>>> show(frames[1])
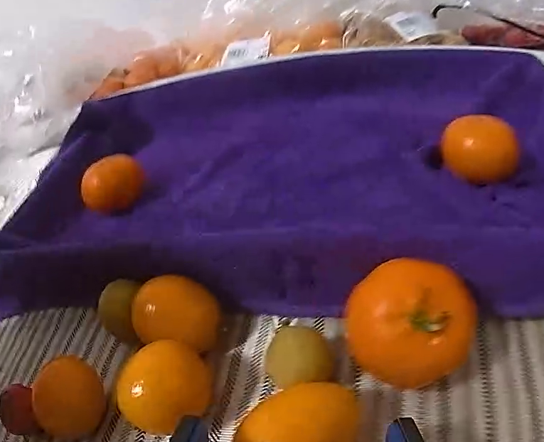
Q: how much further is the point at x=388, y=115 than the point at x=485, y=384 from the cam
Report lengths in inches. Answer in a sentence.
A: I'd say 5.8 inches.
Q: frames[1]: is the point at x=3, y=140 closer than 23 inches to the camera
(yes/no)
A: yes
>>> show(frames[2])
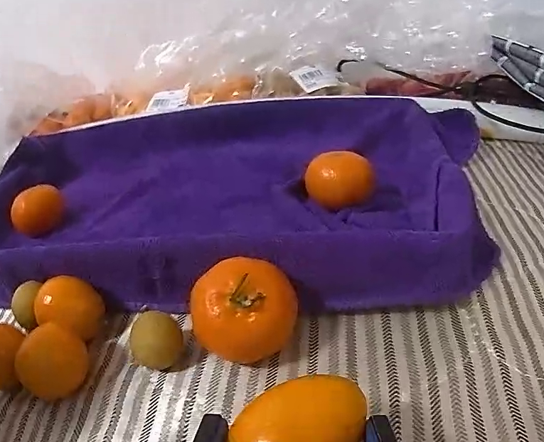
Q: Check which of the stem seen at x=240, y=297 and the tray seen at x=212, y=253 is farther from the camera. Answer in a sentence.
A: The tray sits farther back.
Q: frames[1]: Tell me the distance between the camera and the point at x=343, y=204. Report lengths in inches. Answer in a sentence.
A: It's about 8.5 inches away.
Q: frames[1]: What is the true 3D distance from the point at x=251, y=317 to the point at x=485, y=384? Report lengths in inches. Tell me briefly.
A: Looks like 3.8 inches.
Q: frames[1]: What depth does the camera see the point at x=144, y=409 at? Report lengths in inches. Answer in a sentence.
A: Its depth is about 5.2 inches.
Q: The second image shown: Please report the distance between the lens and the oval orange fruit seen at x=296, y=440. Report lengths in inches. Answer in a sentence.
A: It's about 3.7 inches away.
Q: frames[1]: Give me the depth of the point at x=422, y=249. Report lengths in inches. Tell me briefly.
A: Approximately 5.5 inches.
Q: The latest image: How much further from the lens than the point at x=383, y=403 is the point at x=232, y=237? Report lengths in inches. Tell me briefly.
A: Estimated 1.5 inches.
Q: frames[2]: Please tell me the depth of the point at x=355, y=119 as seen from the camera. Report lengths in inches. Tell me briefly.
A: About 13.2 inches.
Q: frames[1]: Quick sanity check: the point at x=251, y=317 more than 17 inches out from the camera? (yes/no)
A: no
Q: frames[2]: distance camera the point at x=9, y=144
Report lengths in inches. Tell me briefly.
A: Somewhere near 15.9 inches.
